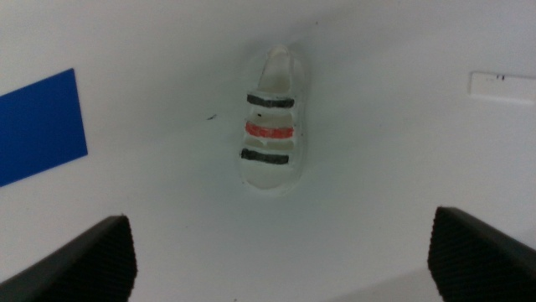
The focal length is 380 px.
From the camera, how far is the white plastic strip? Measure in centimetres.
Roughly 31 cm.

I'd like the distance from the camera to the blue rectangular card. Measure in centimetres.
It's about 38 cm away.

